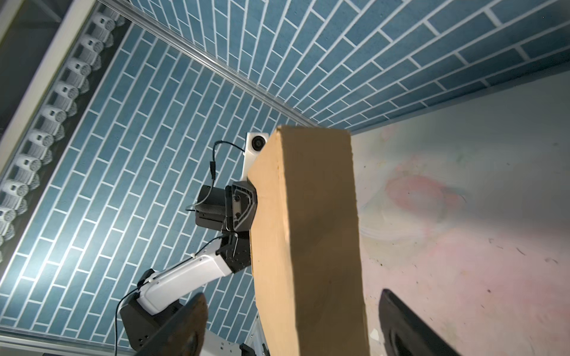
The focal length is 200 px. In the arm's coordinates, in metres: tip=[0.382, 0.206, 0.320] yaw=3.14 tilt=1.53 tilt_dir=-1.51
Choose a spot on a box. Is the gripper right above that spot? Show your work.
Box: pixel (308, 246)
Spot straight below the gripper: (326, 315)
Error right in the picture ≈ 0.017 m (measured parallel to the ground, though from here the point appears left of the landing spot)
Error up in the picture ≈ 0.019 m
Picture right, in the arm's axes = (cos(yaw), sin(yaw)) = (cos(3.14), sin(3.14)) = (-1.000, 0.002)
Picture up, in the arm's axes = (-sin(yaw), cos(yaw)) = (-0.002, -1.000)
Move = error right · picture right + error up · picture up = 0.017 · (-1.000, 0.002) + 0.019 · (-0.002, -1.000) = (-0.017, -0.019) m
New position = tip + move = (0.382, 0.206) + (-0.017, -0.019) = (0.365, 0.187) m
Distance to move = √((-0.017)² + (-0.019)²) = 0.025 m
Lined up (within 0.02 m)? 0.025 ≥ 0.02, so no
